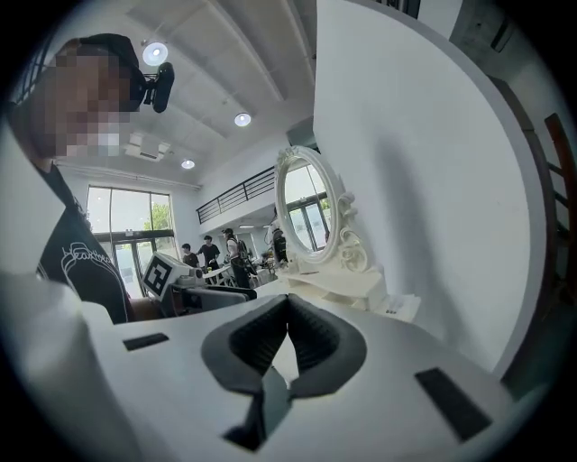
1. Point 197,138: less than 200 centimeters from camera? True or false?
false
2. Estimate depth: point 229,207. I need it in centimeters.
around 504.3 centimeters
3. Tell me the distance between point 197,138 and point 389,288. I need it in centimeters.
around 651.7 centimeters
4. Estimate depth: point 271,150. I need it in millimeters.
around 4524 millimeters
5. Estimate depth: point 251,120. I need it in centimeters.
around 424.4 centimeters
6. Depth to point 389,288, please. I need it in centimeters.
around 105.3 centimeters
